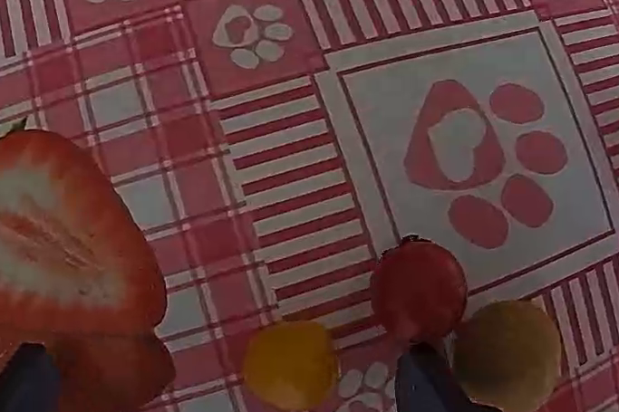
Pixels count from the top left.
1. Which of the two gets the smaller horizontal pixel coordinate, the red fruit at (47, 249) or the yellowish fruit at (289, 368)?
the red fruit
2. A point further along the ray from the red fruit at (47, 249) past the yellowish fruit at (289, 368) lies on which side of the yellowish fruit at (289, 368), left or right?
right
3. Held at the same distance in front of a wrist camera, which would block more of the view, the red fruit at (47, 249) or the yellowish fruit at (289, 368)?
the red fruit
